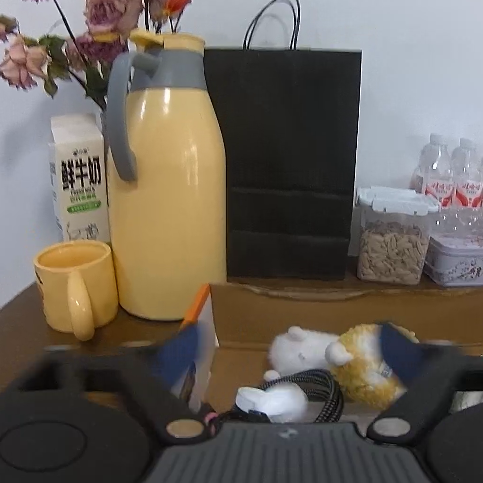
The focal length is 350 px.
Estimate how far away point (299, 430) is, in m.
0.06
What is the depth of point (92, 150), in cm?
41.3
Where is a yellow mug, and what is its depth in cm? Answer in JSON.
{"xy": [75, 276], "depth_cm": 29.7}
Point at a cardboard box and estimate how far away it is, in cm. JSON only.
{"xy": [243, 318], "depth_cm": 32.1}
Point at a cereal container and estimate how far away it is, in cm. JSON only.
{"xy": [398, 220], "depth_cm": 47.4}
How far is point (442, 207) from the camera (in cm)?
55.2
